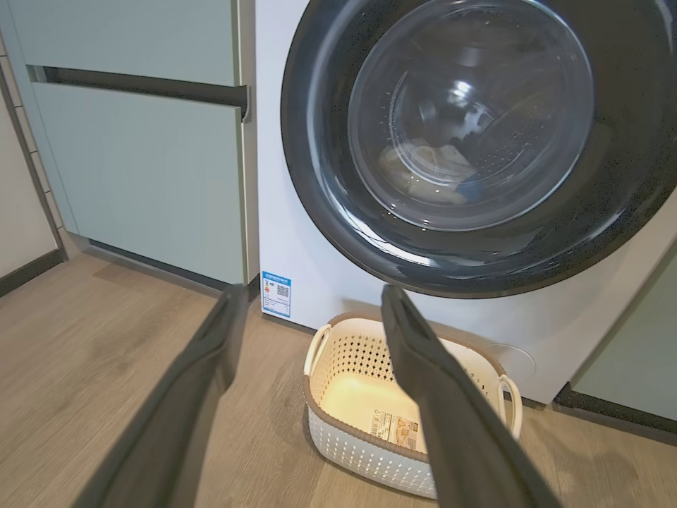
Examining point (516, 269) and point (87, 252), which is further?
point (87, 252)

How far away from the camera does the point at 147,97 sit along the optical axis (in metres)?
0.587

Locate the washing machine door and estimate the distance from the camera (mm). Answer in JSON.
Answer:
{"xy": [642, 176], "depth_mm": 388}

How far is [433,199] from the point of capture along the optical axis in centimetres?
54.1

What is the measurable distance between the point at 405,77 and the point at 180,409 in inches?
19.96

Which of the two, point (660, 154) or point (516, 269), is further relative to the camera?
point (516, 269)

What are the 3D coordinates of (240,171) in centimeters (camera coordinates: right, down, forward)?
(-17.6, -14.7, 60.9)

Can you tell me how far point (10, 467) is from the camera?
500mm

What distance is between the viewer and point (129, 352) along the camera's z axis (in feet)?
2.320

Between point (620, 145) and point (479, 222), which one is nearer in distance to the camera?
point (620, 145)

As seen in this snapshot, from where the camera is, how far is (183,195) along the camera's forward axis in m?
0.685

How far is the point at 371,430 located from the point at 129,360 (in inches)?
19.77

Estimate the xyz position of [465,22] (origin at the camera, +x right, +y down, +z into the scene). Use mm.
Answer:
(153, -278, 412)

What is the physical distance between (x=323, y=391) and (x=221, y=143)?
1.593 feet

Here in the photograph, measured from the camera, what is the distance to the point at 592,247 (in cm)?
43.9

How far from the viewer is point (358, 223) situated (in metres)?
0.553

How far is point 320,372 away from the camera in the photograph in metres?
0.608

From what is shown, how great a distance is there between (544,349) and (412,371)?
2.071 ft
